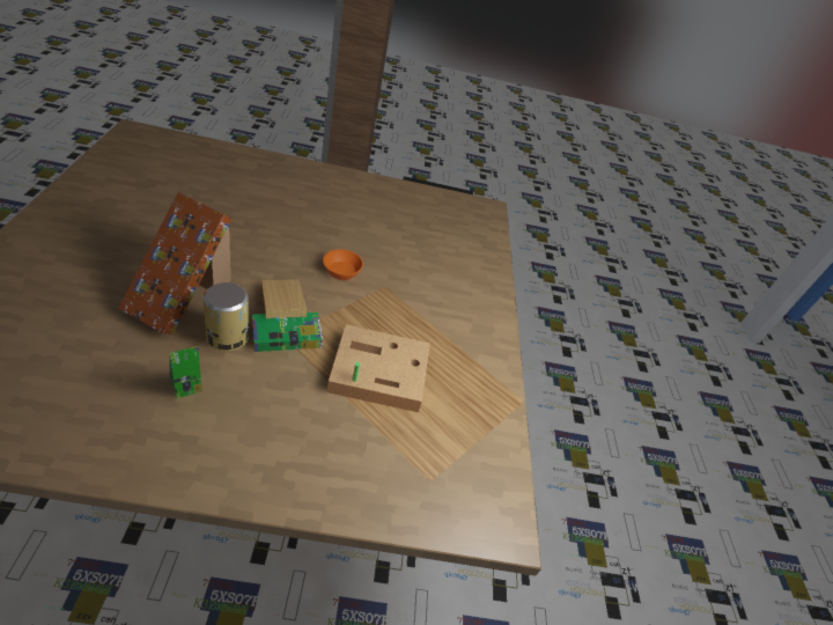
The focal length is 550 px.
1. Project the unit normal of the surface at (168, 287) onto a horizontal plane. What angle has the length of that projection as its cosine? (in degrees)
44°
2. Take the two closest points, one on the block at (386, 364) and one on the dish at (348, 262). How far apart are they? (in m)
0.153 m
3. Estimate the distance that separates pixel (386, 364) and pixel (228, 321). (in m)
0.290 m
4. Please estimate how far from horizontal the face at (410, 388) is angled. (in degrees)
0°
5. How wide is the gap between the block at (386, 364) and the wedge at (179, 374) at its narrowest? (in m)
0.209 m
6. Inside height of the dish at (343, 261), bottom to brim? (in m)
0.024 m
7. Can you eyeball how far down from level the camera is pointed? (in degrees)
42°
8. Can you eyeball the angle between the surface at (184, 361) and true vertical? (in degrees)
0°
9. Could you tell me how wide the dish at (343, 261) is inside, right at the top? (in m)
0.084 m
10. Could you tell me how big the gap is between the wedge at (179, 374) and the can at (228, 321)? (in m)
0.057 m
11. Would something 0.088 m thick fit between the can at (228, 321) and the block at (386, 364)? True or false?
true
